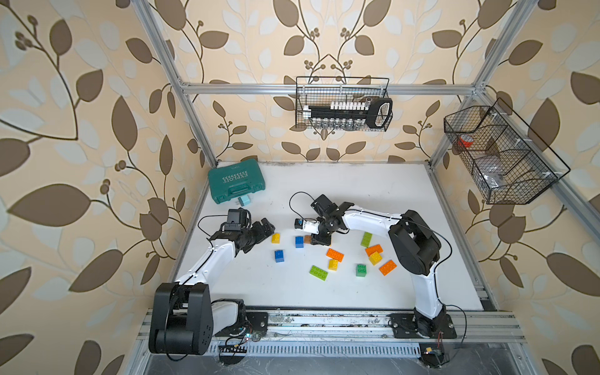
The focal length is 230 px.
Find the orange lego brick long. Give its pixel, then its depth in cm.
(332, 253), 90.3 cm
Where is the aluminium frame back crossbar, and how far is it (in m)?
(187, 88), 0.927 m
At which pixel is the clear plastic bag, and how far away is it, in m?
(491, 167), 0.738 m
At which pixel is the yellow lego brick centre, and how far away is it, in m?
(332, 265), 0.862 m
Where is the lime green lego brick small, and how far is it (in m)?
(365, 242), 0.936 m
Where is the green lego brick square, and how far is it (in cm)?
(361, 268), 84.4 cm
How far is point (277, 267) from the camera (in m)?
0.89
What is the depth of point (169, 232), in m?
0.89
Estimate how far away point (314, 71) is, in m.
0.89
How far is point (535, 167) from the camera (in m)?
0.67
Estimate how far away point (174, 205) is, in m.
0.93
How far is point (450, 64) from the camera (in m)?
0.88
